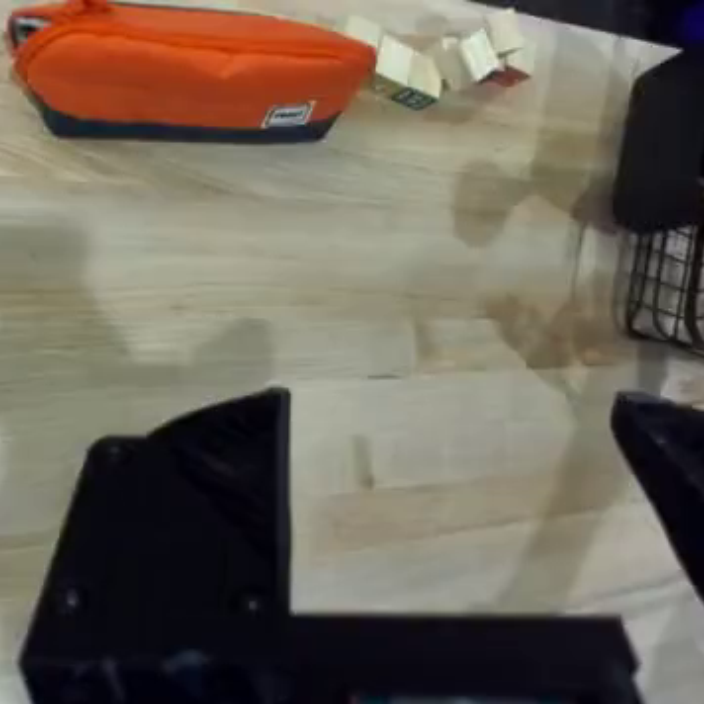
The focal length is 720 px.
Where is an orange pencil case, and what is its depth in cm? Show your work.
Pixel: (190, 72)
Edges: (13, 66), (371, 78)
Size in the image = sqrt((371 - 13)**2 + (78 - 66)**2) = 358 px
True size ~ 22.7 cm
Distance = focal length * true size / size in the image = 720 * 22.7 / 358 = 45.7 cm
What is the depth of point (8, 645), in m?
0.464
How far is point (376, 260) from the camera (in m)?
0.580
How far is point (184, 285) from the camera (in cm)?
51.2
